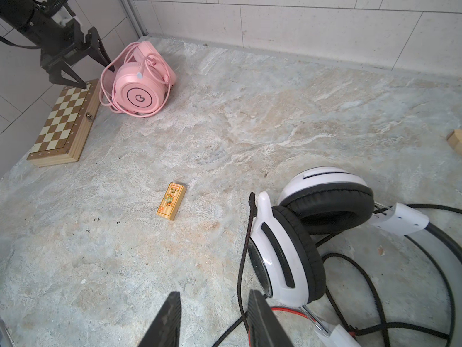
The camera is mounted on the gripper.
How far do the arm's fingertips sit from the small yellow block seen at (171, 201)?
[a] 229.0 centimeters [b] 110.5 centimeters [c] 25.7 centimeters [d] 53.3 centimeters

c

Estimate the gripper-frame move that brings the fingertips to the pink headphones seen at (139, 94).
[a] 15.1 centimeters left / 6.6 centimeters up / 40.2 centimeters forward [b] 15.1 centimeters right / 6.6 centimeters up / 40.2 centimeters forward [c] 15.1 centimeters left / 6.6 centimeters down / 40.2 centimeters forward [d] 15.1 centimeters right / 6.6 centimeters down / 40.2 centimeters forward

a

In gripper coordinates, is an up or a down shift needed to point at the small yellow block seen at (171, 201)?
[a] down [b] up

a

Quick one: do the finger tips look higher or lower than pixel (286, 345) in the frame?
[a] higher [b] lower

a

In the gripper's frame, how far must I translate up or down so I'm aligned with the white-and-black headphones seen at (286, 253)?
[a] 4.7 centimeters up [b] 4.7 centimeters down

b

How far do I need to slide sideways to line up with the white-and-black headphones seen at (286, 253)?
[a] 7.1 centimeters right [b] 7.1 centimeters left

a

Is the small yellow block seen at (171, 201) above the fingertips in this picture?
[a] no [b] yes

b

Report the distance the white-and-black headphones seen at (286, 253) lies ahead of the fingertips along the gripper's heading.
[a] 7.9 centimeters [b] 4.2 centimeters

a

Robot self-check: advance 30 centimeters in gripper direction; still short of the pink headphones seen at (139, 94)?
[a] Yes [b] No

a

